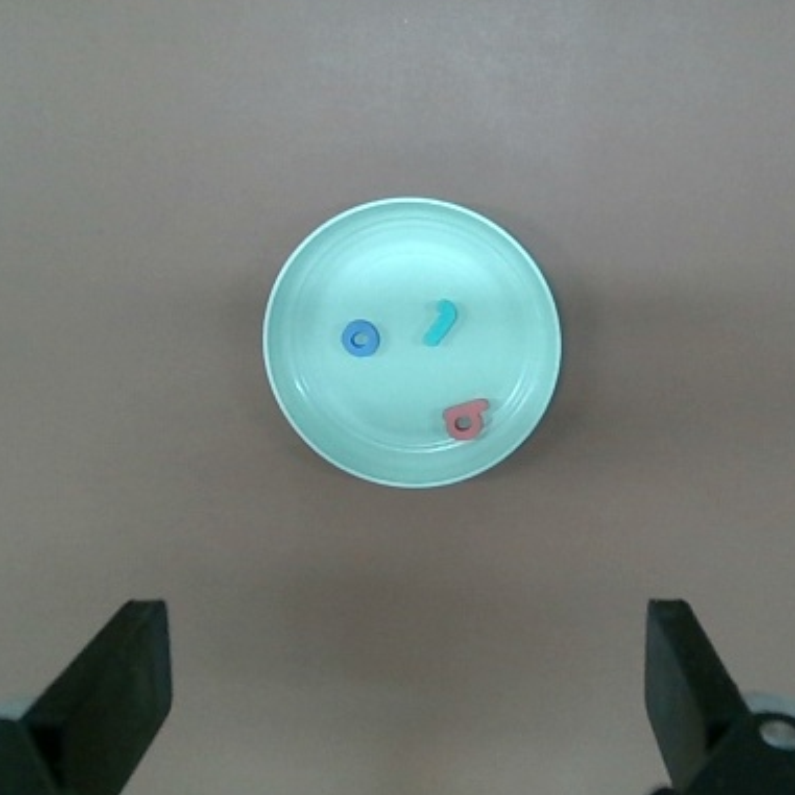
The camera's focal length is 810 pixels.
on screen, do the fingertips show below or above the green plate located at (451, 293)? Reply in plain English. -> In the shot, the fingertips are below the green plate located at (451, 293).
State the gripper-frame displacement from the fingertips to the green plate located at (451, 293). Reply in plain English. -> The green plate located at (451, 293) is 0.003 metres right, 0.041 metres up and 0.392 metres forward.
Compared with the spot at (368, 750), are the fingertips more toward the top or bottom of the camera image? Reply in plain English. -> The fingertips are nearer the top of the camera image than the spot at (368, 750).
